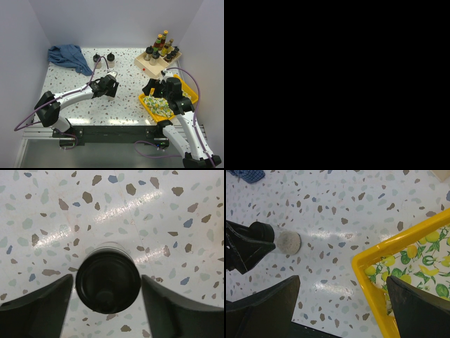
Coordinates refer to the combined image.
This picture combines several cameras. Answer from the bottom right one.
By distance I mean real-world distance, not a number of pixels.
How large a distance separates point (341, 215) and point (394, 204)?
0.126 meters

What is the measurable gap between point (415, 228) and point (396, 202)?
0.100 m

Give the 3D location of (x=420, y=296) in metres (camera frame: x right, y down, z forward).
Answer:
(0.048, 0.025, 0.086)

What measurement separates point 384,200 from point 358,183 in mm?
78

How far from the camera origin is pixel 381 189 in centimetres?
33.6

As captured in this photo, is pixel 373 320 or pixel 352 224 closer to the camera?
pixel 373 320

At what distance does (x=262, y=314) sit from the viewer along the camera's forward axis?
0.082 meters

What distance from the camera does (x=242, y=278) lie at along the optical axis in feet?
1.643

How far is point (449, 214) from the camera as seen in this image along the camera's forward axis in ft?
0.756

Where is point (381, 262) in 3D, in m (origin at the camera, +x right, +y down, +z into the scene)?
(0.081, 0.015, 0.282)

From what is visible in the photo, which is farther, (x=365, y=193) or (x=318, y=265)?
(x=318, y=265)

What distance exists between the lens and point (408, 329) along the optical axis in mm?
94

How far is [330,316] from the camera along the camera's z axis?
368 mm

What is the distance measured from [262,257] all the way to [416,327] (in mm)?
302

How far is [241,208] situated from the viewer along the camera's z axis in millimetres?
521

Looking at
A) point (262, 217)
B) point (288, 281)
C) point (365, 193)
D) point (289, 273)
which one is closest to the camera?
point (288, 281)

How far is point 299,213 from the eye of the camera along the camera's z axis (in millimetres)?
422
